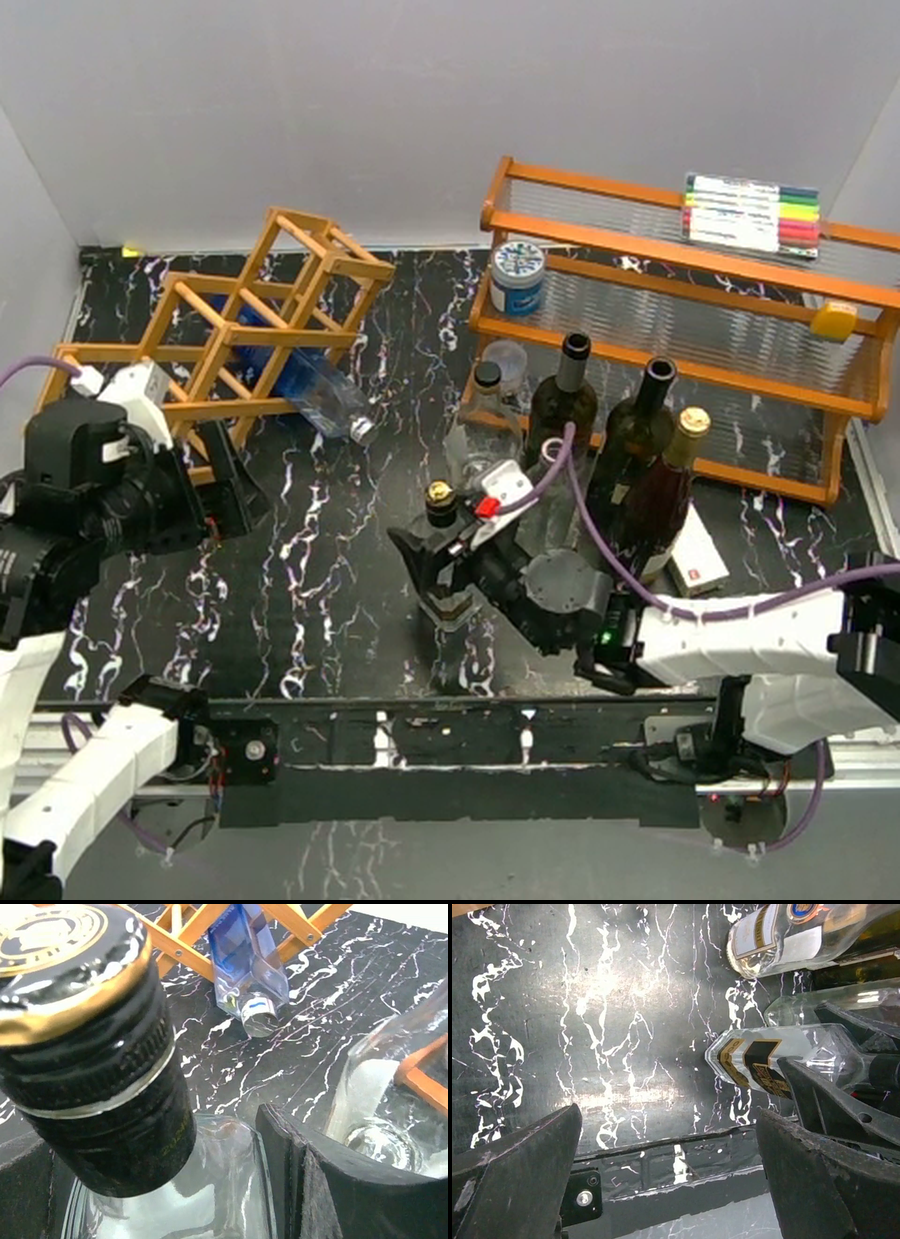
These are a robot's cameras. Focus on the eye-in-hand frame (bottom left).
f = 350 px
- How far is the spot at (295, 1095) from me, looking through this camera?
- It's 36.6 cm away.
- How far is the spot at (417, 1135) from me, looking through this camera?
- It's 19.3 cm away.
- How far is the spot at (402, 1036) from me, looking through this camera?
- It's 18.5 cm away.
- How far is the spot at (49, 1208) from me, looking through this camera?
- It's 9.4 cm away.
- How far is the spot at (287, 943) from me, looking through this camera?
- It's 41.6 cm away.
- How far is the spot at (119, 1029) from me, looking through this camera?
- It's 6.2 cm away.
